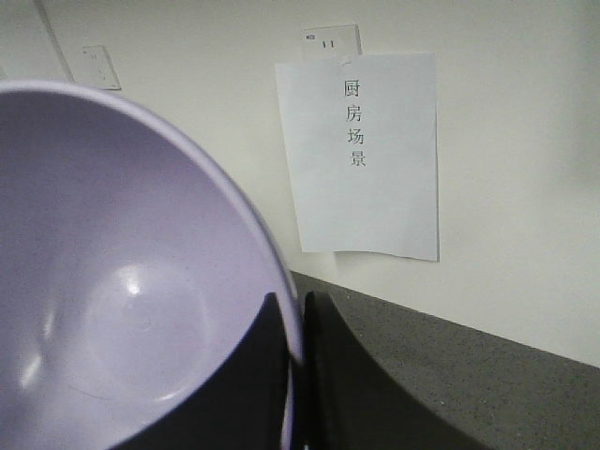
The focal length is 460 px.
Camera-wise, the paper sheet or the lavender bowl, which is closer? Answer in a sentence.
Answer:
Between the paper sheet and the lavender bowl, the one closer to the camera is the lavender bowl.
